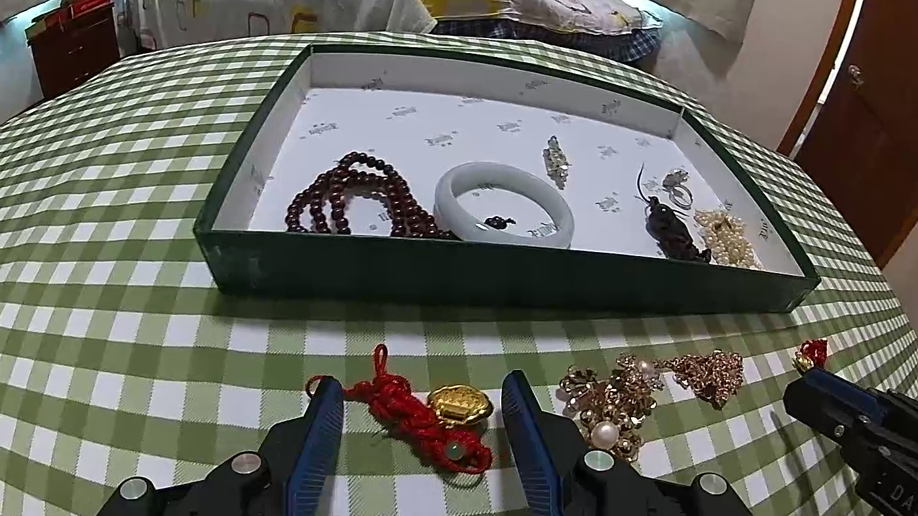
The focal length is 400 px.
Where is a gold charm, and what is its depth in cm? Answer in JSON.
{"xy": [456, 403], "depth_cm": 12.4}
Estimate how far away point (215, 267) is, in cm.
13.4
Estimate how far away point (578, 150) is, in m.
0.258
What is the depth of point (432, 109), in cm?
26.7
